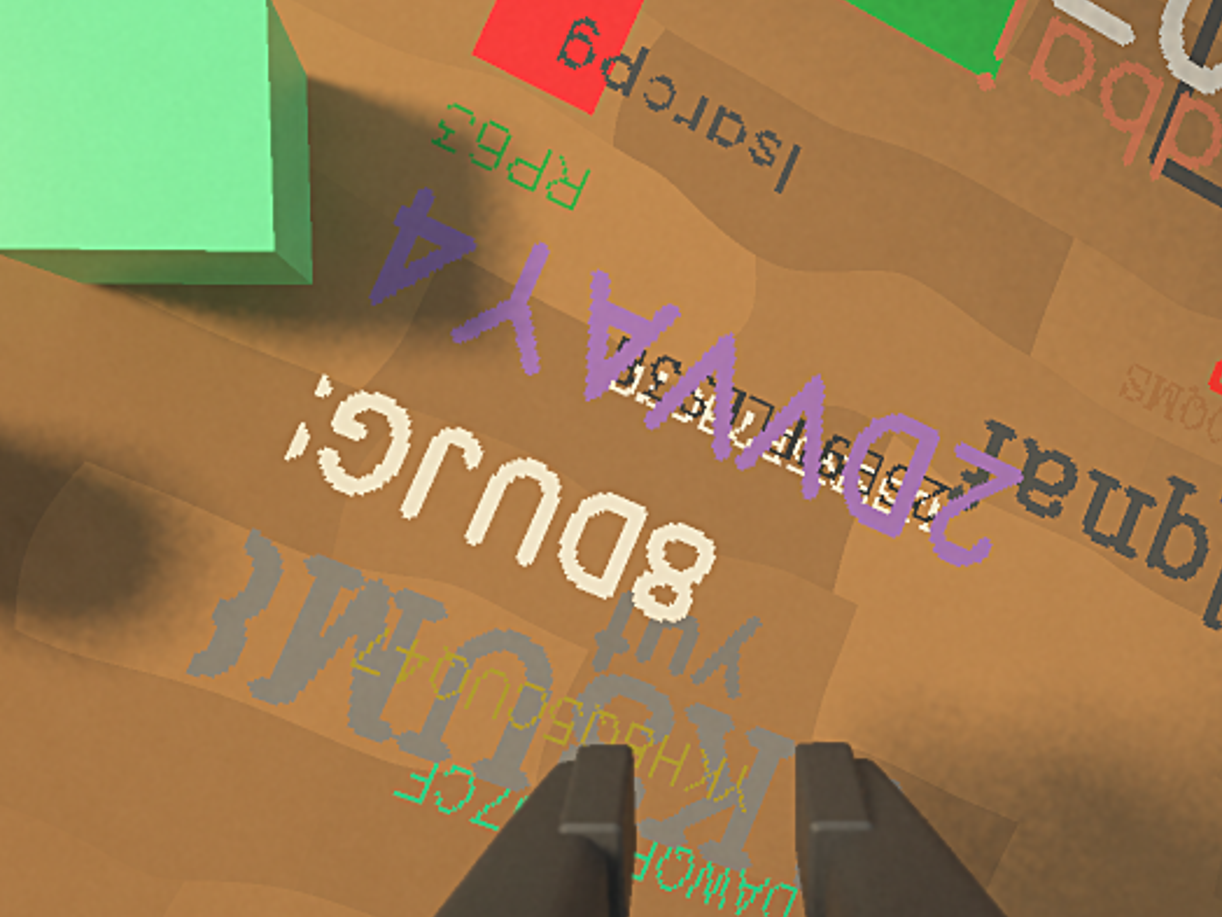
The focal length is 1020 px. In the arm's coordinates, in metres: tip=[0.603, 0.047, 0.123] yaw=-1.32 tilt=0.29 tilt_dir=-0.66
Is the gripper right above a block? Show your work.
Block: pixel (141, 131)
Going straight down, the gripper lands at: (619, 650)
Error right in the picture ≈ -0.064 m
Error up in the picture ≈ 0.078 m
Picture right, in the arm's axes = (cos(yaw), sin(yaw)) = (cos(-1.32), sin(-1.32)) = (0.248, -0.969)
Picture up, in the arm's axes = (-sin(yaw), cos(yaw)) = (0.969, 0.248)
Move = error right × picture right + error up × picture up = -0.064 × (0.248, -0.969) + 0.078 × (0.969, 0.248) = (0.060, 0.081) m
Goal = tip + move = (0.603, 0.047) + (0.060, 0.081) = (0.663, 0.128) m
Distance to move = √(0.060² + 0.081²) = 0.101 m
Lined up (within 0.02 m)? 0.101 ≥ 0.02, so no
